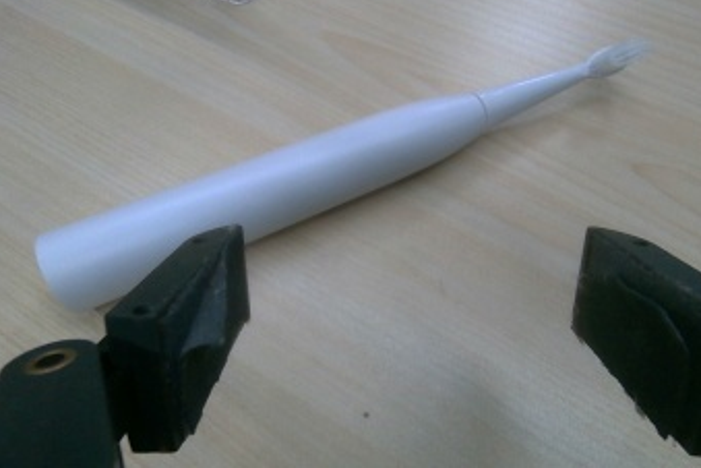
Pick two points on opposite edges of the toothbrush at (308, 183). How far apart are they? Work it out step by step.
Actual size ≈ 23.5 cm
Endpoints: (43, 279), (617, 72)
Size in pixels = sqrt((617 - 43)^2 + (279 - 72)^2) = 610 px
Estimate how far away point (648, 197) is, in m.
0.17
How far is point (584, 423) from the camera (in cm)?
12.9
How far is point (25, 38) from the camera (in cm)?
20.0
